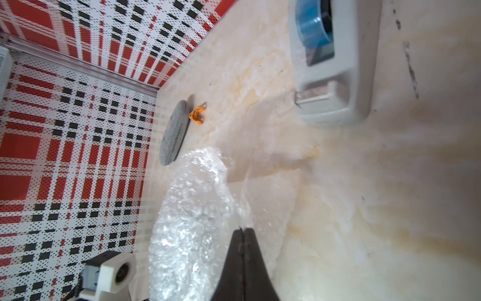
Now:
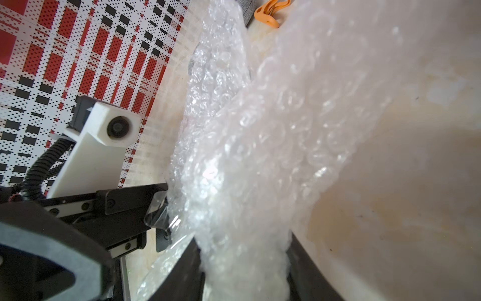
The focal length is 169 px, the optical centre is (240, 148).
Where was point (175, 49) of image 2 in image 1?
[152, 137]
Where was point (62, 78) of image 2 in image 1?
[67, 193]
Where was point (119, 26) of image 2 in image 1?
[106, 138]
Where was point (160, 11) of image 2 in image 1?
[135, 115]
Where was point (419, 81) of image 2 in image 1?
[251, 151]
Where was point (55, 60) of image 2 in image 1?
[61, 181]
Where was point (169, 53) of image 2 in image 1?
[148, 142]
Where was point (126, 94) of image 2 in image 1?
[120, 186]
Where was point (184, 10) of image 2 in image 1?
[153, 107]
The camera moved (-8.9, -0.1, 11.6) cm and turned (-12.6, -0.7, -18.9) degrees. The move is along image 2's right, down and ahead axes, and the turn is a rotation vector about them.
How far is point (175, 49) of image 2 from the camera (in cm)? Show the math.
Match in image 1: (152, 137)
Lens distortion: small, but non-square pixels can throw off triangulation
Estimated depth ≈ 52.9 cm
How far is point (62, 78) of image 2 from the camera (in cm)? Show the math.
Match in image 1: (67, 193)
Lens distortion: small, but non-square pixels can throw off triangulation
Estimated depth ≈ 46.6 cm
